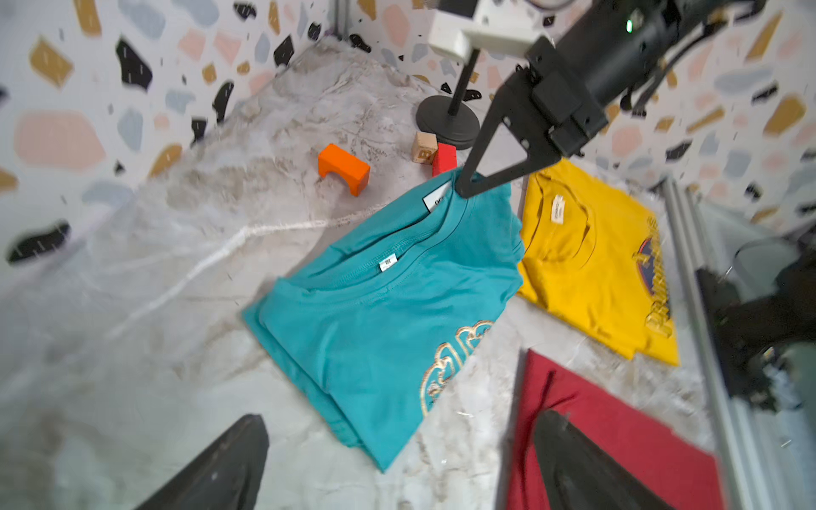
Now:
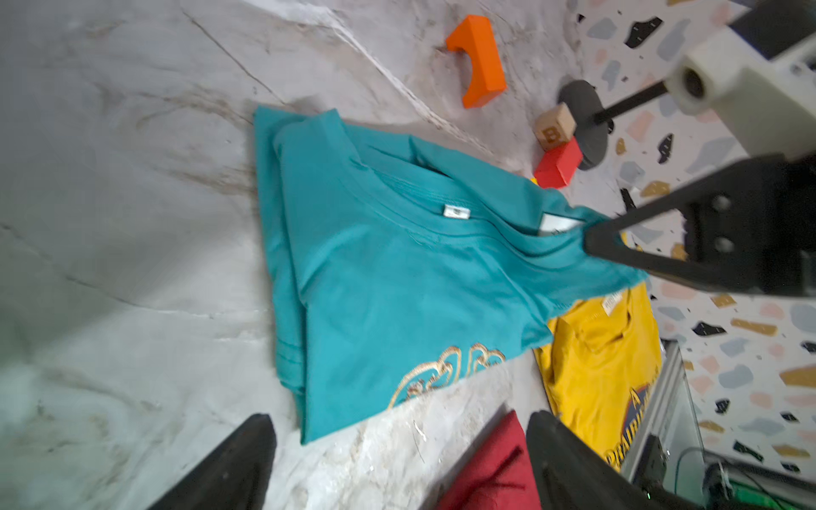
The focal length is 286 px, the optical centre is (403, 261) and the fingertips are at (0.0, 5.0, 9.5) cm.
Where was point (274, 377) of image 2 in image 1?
[342, 445]
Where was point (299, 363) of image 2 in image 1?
[347, 427]
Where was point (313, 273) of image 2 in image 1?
[323, 373]
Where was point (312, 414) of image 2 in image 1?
[375, 451]
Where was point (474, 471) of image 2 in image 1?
[524, 411]
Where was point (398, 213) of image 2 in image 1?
[349, 298]
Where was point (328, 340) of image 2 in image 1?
[356, 402]
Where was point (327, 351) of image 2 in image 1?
[359, 409]
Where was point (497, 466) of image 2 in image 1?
[541, 396]
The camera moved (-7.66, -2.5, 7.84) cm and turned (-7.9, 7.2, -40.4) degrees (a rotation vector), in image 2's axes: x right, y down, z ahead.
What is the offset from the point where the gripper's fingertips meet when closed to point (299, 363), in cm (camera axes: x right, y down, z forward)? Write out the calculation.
In image 1: (347, 427)
Lens distortion: small, but non-square pixels can throw off triangulation
Estimated depth ~ 15.3 cm
Right of the camera ~ -5.6 cm
Down from the camera ~ 5.1 cm
Offset = (right, down, depth) - fingertips = (-5.6, 5.1, 15.3) - (0.0, 5.0, 9.5) = (-5.6, 0.1, 5.8) cm
Would the fingertips close on that exact spot? no
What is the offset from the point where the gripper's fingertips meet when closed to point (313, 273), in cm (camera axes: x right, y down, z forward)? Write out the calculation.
In image 1: (323, 373)
Lens distortion: small, but non-square pixels can throw off triangulation
Estimated depth ~ 16.0 cm
Right of the camera = (x - centre x) * depth / focal length = (313 - 403) * 16.0 / 286 = -5.0 cm
Down from the camera = (y - centre y) * depth / focal length = (273 - 261) * 16.0 / 286 = 0.7 cm
Offset = (right, down, depth) - fingertips = (-5.0, 0.7, 16.0) - (0.0, 5.0, 9.5) = (-5.0, -4.3, 6.5) cm
Would the fingertips close on that exact spot? no
